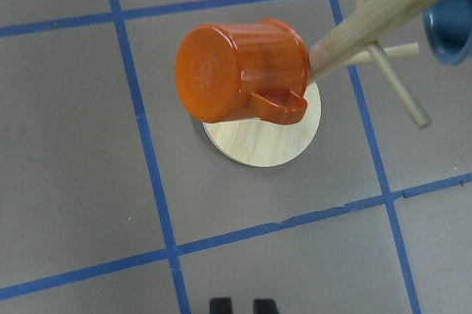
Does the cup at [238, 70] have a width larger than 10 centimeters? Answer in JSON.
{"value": false}
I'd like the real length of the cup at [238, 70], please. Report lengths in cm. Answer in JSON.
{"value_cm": 9.5}
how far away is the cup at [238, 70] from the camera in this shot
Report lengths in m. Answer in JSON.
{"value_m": 0.288}
